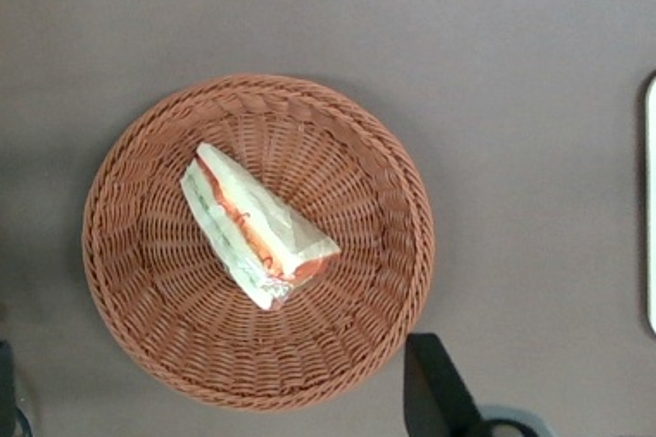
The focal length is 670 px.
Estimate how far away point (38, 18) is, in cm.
58.4
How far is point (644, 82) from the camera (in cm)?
58.5
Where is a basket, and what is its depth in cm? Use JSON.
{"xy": [145, 285], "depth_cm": 60.0}
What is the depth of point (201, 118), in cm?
56.8
